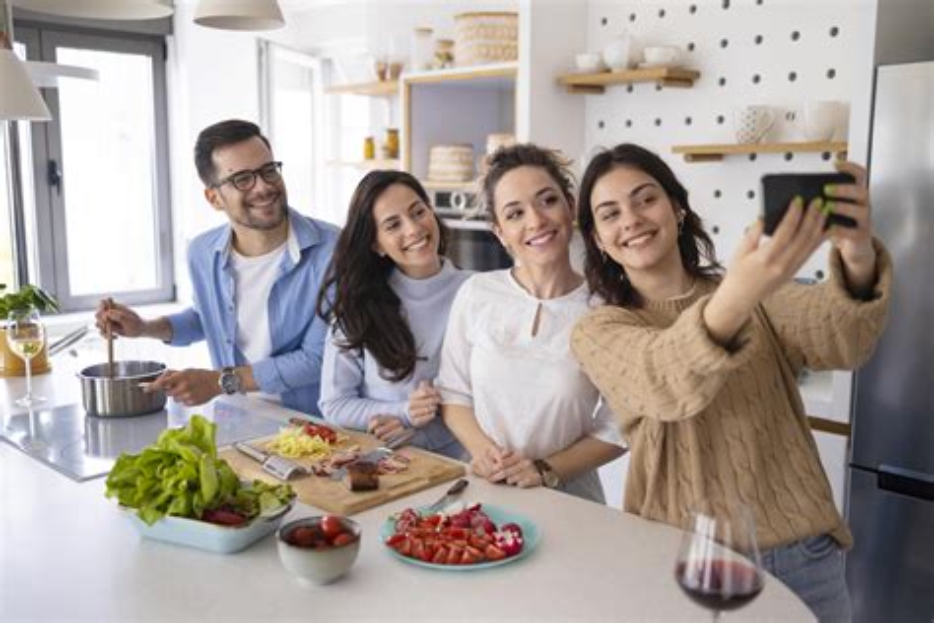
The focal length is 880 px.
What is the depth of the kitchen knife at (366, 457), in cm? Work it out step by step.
Edge pixels: (332, 464), (392, 454)
True size across the view: about 12.5 cm
Size in the image = sqrt((392 - 332)^2 + (464 - 454)^2) = 61 px
Depth = focal length * true size / size in the image = 880 * 12.5 / 61 = 180.3 cm
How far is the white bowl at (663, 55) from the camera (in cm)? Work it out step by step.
Edge pixels: (643, 55), (682, 55)
True size across the view: about 14.0 cm
Size in the image = 682 - 643 = 39 px
Depth = focal length * true size / size in the image = 880 * 14.0 / 39 = 315.9 cm
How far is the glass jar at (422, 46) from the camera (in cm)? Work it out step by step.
Edge pixels: (423, 26), (420, 71)
True size across the view: about 19.1 cm
Size in the image = sqrt((423 - 420)^2 + (71 - 26)^2) = 45 px
Depth = focal length * true size / size in the image = 880 * 19.1 / 45 = 373.5 cm
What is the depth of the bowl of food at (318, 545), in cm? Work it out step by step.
Edge pixels: (277, 548), (360, 548)
True size across the view: about 11.7 cm
Size in the image = 360 - 277 = 83 px
Depth = focal length * true size / size in the image = 880 * 11.7 / 83 = 124.0 cm
